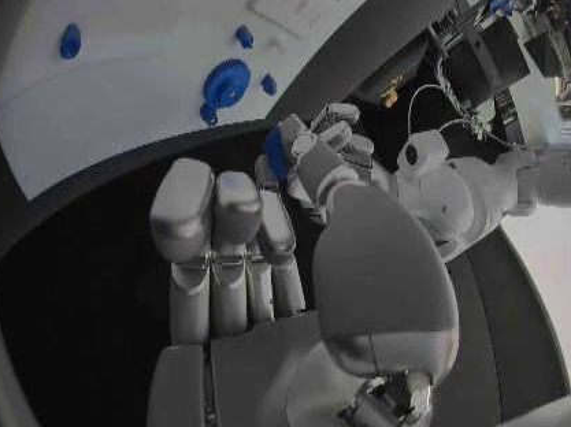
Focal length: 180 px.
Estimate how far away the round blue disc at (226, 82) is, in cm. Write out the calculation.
Physical size ~ 5.5 cm
Endpoints: (214, 107), (238, 59)
Apparent size = sqrt((238 - 214)**2 + (107 - 59)**2) = 54 px
Depth = focal length * physical size / apparent size = 180 * 5.5 / 54 = 18.3 cm
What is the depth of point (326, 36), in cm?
23.6
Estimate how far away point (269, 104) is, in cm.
32.5
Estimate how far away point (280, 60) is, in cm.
22.9
